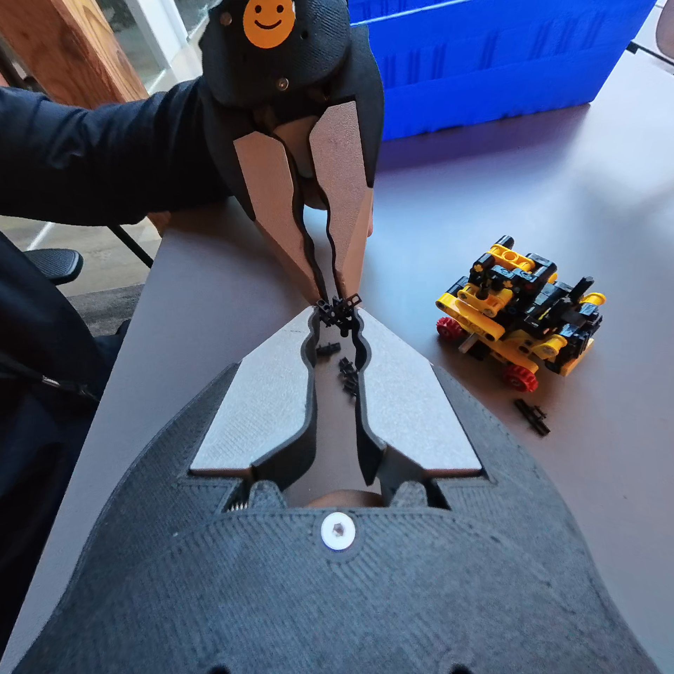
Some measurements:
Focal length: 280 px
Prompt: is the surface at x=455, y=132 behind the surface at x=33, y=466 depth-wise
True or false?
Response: True.

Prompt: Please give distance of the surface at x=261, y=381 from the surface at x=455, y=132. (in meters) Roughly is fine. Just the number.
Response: 0.38

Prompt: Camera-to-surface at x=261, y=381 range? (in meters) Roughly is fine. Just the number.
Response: 0.09

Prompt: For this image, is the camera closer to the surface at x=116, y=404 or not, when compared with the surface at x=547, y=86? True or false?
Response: True.

